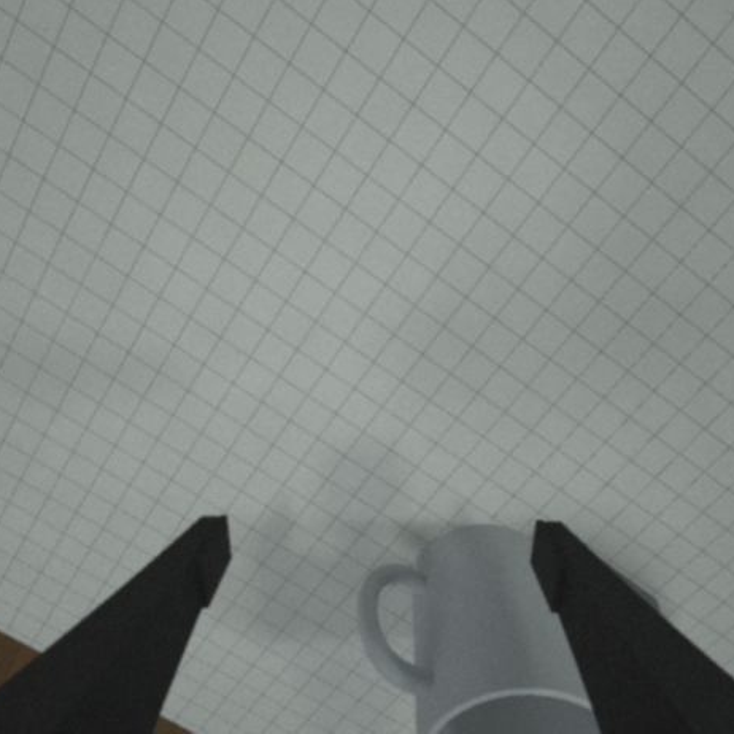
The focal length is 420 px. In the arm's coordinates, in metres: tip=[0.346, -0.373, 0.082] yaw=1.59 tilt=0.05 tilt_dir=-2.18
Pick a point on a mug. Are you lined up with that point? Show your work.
Mug: at (479, 639)
Where the gripper would land: (391, 395)
Error right in the image ≈ 0.040 m
Error up in the image ≈ -0.082 m
Image right, in the arm's axes = (cos(yaw), sin(yaw)) = (cos(1.59), sin(1.59)) = (-0.019, 1.000)
Image up, in the arm's axes = (-sin(yaw), cos(yaw)) = (-1.000, -0.019)
Move = error right · image right + error up · image up = 0.040 · (-0.019, 1.000) + (-0.082) · (-1.000, -0.019) = (0.081, 0.042) m
New position = tip + move = (0.346, -0.373) + (0.081, 0.042) = (0.427, -0.331) m
Length of the move = √(0.081² + 0.042²) = 0.091 m
Lined up (within 0.02 m)? 0.091 ≥ 0.02, so no
